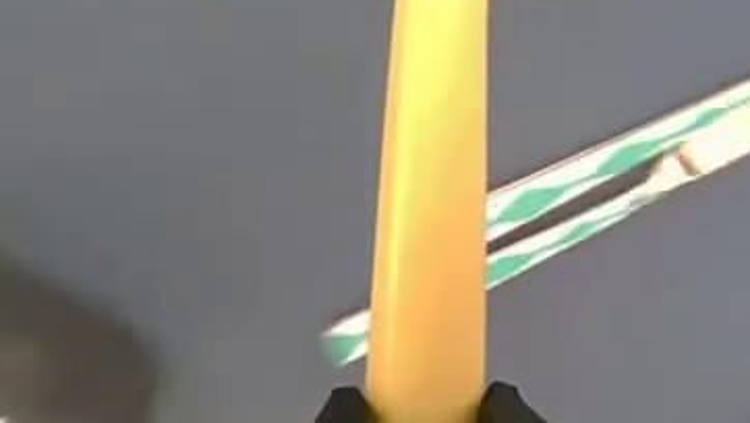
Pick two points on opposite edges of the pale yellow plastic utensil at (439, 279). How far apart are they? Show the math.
Real size ≈ 1.5 cm
Opposite edges: (373, 278), (482, 281)
Size in pixels = √((482 − 373)² + (281 − 278)²) = 109 px
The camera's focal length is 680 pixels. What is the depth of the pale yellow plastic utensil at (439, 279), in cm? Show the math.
Distance from the camera = focal length × real size ÷ size in pixels = 680 × 1.5 ÷ 109 = 9.4 cm
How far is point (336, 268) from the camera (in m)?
0.256
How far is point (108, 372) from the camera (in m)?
0.269
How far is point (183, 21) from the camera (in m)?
0.216
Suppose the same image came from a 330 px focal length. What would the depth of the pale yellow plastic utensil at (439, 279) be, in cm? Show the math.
Distance from the camera = focal length × real size ÷ size in pixels = 330 × 1.5 ÷ 109 = 4.5 cm
